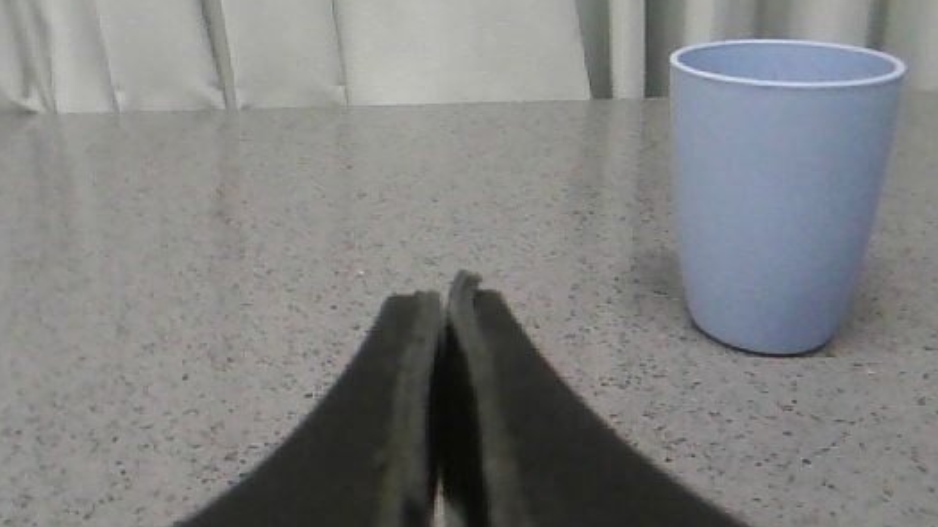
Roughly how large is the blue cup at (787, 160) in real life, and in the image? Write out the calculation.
Actual size ≈ 12.1 cm
Edges: (787, 40), (787, 352)
Size in pixels = 352 - 40 = 312 px
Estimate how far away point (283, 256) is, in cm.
42.7
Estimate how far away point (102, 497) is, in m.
0.261
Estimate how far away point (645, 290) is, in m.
0.380
